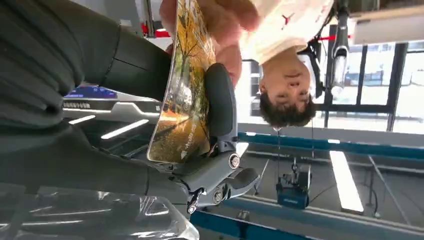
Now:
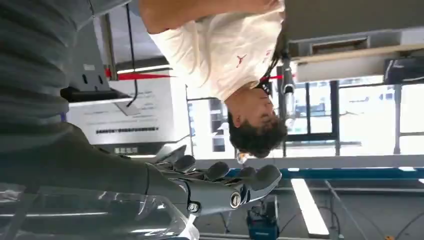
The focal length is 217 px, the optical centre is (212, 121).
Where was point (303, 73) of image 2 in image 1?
[362, 34]
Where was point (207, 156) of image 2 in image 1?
[244, 120]
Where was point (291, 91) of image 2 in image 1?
[344, 55]
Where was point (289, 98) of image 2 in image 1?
[340, 62]
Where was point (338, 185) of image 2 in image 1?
[384, 163]
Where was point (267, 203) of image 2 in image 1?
[299, 172]
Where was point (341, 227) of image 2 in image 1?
[378, 205]
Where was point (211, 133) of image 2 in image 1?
[250, 97]
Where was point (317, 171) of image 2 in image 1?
[361, 146]
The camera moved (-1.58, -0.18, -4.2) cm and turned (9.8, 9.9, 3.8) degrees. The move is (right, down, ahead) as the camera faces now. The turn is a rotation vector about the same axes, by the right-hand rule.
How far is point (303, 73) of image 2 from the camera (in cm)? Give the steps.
Same point in image 1: (362, 34)
Lens distortion: small
Without the rotation = (362, 34) rotated by (-9.8, -9.9, -3.8) degrees = (302, 73)
Disparity in x = 302 − 303 = -1 px, too small to triangulate
Depth by eye ≈ 261.0 cm
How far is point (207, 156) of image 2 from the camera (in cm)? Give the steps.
Same point in image 1: (244, 120)
Lens distortion: small
Without the rotation = (244, 120) rotated by (-9.8, -9.9, -3.8) degrees = (207, 156)
Disparity in x = 207 − 207 = 0 px, too small to triangulate
Depth by eye ≈ 464.1 cm
